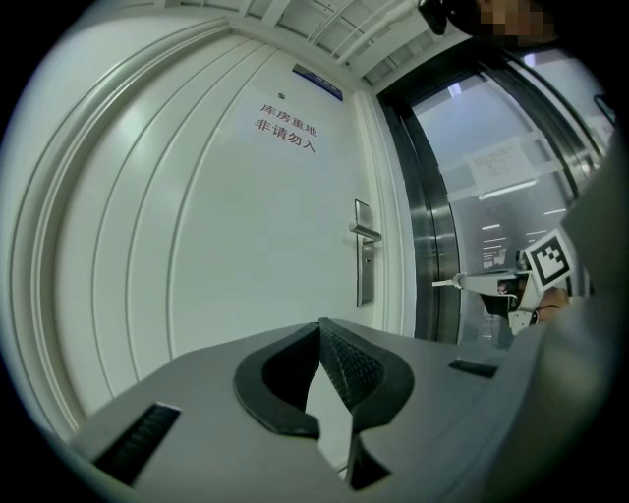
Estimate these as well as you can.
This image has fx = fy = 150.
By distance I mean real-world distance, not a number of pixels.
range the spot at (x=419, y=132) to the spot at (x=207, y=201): 131 centimetres.
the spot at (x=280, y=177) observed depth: 32 centimetres.
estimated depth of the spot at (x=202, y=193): 22 centimetres.
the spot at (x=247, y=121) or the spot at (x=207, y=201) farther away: The spot at (x=247, y=121).
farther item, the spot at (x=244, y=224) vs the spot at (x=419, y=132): The spot at (x=419, y=132).
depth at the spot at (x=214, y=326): 21 centimetres.
